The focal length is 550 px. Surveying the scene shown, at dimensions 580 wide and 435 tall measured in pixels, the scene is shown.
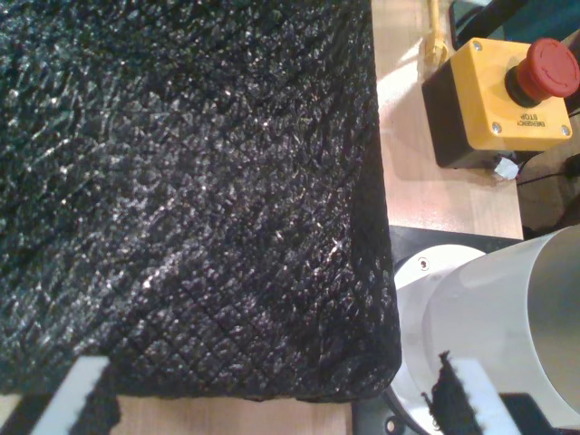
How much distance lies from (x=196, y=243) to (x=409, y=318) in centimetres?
16.1

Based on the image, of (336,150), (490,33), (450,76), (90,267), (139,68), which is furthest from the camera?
(490,33)

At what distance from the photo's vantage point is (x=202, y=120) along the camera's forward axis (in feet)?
0.772

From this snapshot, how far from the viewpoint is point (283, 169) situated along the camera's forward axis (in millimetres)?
242

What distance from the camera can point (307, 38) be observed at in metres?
0.268

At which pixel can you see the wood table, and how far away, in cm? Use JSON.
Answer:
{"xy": [436, 195], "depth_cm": 38.2}

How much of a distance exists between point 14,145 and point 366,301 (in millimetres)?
152

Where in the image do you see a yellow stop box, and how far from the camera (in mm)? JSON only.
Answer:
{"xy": [497, 85], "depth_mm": 343}

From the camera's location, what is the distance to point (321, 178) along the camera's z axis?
0.248 m

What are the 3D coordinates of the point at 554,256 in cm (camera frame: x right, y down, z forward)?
(11.2, 1.5, 23.8)

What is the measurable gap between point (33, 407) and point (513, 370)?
0.675ft

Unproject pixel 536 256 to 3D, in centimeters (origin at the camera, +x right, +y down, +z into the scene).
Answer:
(10.9, 1.6, 24.7)

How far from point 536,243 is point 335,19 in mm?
145

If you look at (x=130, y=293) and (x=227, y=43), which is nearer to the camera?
(x=130, y=293)

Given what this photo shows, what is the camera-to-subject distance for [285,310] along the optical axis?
0.733 ft

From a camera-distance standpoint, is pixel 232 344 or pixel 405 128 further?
pixel 405 128

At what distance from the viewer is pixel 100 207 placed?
0.689 feet

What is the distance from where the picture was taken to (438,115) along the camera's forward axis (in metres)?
0.380

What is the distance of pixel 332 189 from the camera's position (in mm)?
248
